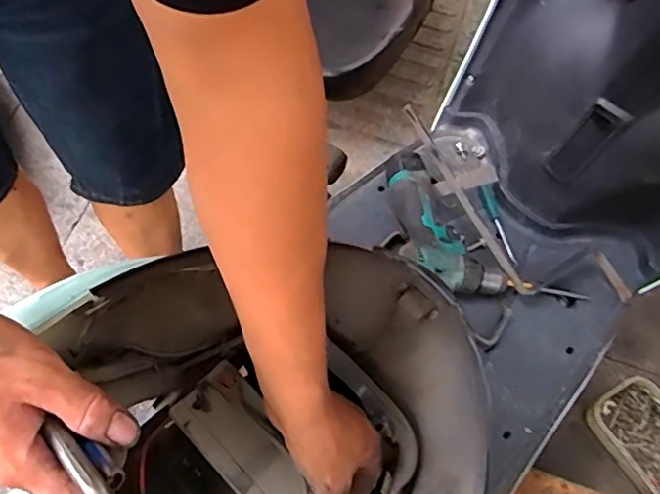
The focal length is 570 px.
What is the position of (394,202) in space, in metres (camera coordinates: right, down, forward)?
(0.086, -0.061, 0.801)

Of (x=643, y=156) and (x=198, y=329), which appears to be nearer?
(x=198, y=329)

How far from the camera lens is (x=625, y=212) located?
82.2 centimetres

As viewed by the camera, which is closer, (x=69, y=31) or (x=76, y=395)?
(x=76, y=395)

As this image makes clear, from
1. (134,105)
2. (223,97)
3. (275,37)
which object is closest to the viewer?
(275,37)

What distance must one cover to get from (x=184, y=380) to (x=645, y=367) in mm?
855

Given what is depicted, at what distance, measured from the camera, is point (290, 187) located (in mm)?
312

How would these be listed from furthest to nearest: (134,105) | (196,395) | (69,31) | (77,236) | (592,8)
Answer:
(77,236)
(592,8)
(134,105)
(196,395)
(69,31)

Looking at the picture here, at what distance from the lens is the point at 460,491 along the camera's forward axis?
47.2 cm

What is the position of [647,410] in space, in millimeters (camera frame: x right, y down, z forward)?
(520, 270, 1020)

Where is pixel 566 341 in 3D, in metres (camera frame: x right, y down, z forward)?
(0.298, 0.120, 0.773)

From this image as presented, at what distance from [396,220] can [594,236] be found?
10.78 inches

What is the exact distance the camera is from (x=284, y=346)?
37.4cm

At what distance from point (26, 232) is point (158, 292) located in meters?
0.36

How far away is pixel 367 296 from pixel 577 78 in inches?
15.90

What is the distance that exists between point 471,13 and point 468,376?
117.6cm

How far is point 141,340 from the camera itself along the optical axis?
56.5 cm

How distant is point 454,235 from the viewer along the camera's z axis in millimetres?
781

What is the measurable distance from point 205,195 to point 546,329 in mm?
576

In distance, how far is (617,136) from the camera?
2.309ft

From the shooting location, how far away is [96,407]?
288 mm

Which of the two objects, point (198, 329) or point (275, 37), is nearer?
point (275, 37)

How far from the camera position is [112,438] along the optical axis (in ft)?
0.96
